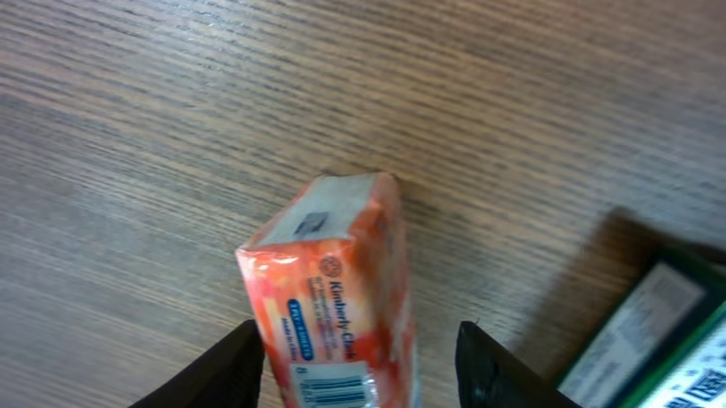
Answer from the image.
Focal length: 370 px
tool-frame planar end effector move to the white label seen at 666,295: Right 87 mm and up 5 mm.
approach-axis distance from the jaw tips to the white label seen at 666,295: 11 mm.
